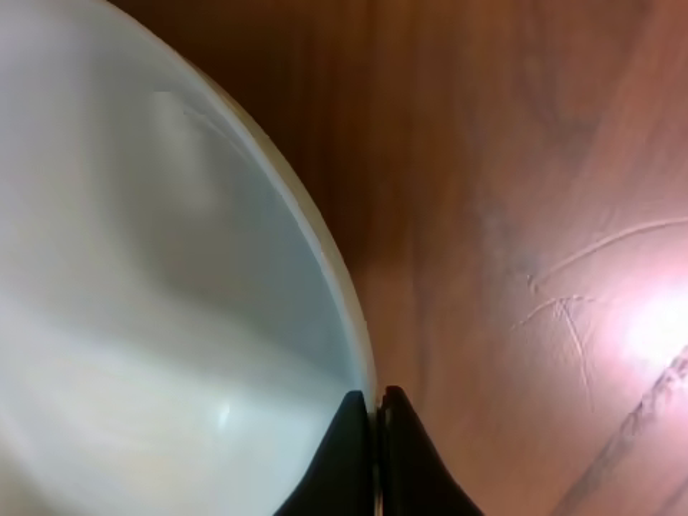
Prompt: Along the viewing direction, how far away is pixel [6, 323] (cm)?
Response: 15cm

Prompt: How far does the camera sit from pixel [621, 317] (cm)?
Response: 12cm

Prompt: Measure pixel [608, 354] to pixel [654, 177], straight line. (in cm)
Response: 5cm

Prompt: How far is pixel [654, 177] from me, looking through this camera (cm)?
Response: 10cm

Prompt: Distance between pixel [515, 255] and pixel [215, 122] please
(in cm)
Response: 8cm

